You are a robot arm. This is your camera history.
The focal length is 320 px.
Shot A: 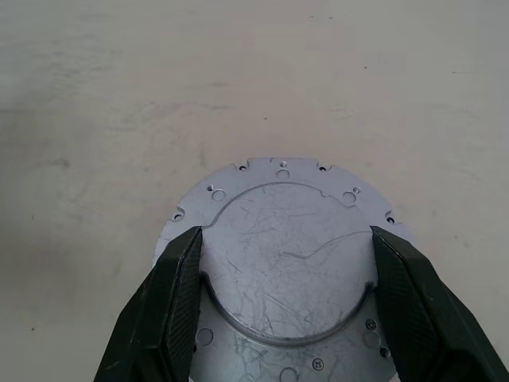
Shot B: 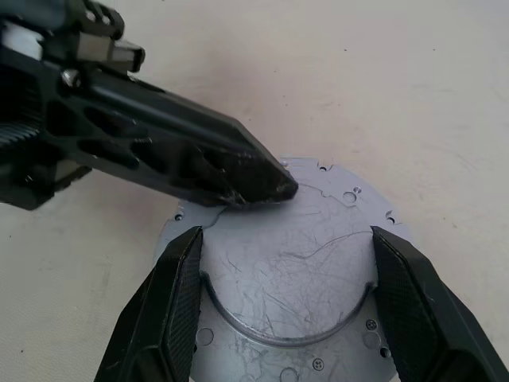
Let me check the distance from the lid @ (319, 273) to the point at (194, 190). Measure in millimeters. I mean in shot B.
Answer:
46
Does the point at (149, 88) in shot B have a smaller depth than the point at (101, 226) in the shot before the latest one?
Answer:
yes
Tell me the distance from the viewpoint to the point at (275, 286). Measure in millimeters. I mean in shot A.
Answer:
92
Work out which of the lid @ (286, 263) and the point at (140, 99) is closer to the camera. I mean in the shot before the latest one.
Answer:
lid @ (286, 263)
